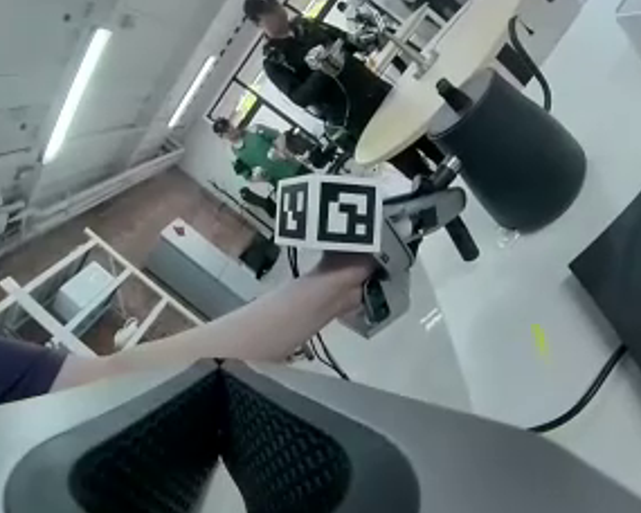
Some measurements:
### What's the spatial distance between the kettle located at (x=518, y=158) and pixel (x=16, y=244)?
about 3.70 m

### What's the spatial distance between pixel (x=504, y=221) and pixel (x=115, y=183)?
about 4.54 m

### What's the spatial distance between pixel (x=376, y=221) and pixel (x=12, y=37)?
about 2.53 m

